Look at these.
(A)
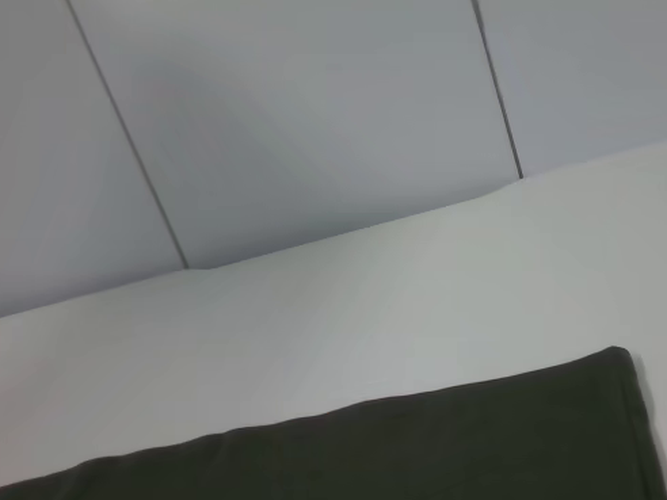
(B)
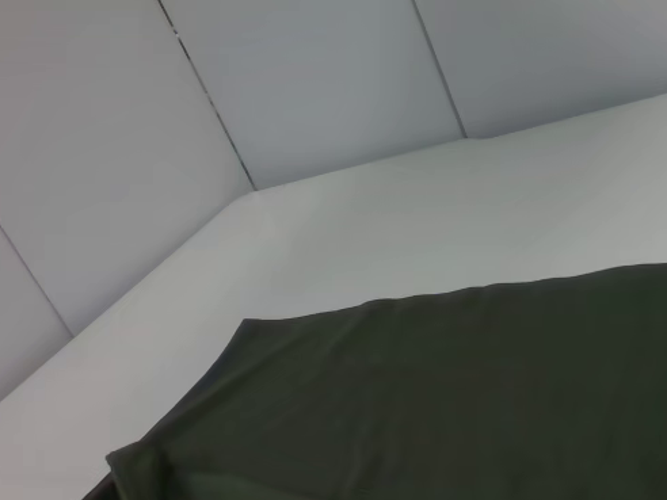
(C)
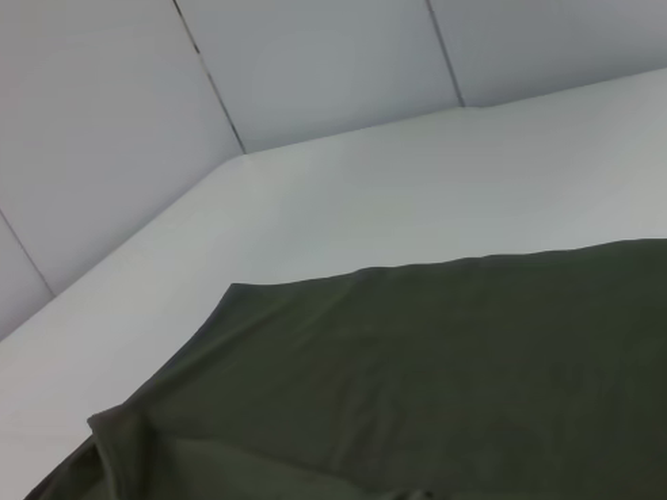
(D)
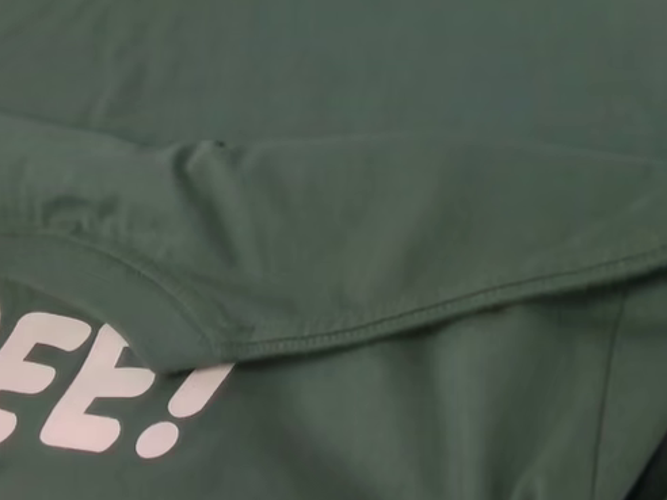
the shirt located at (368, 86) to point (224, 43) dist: 0.09 metres
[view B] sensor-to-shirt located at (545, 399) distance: 0.49 metres
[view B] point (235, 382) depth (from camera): 0.69 metres
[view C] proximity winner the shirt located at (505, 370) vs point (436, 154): the shirt located at (505, 370)
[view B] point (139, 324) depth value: 0.94 metres
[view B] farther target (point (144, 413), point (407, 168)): point (407, 168)
